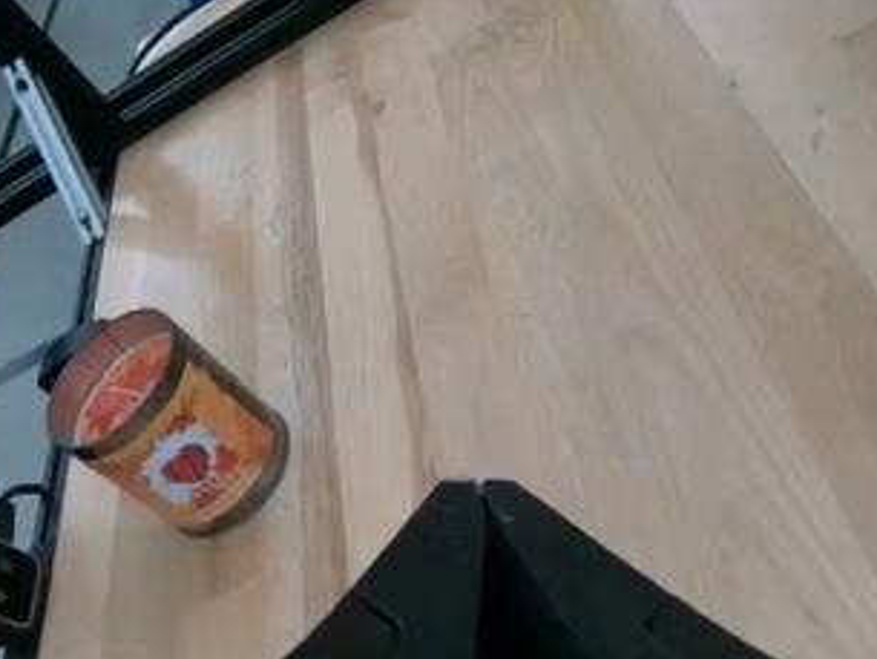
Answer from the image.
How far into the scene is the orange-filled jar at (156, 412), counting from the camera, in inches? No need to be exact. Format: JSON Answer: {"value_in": 16}
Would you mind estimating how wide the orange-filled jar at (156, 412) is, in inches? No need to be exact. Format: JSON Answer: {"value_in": 3}
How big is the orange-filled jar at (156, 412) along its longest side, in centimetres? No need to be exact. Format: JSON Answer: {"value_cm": 11}
